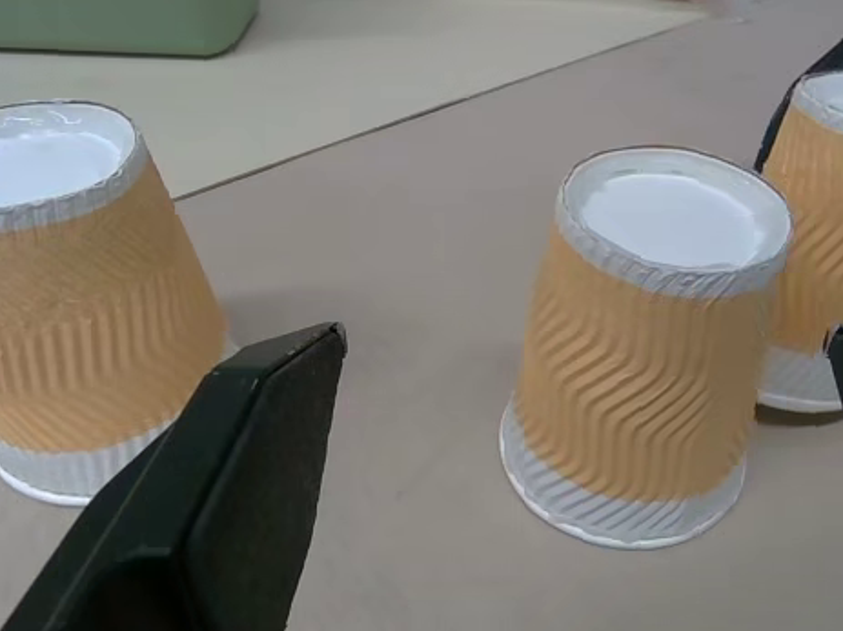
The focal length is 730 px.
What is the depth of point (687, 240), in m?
0.15
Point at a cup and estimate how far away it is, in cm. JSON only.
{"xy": [627, 420], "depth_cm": 16.8}
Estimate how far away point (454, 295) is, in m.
0.26
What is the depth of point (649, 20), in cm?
49.4
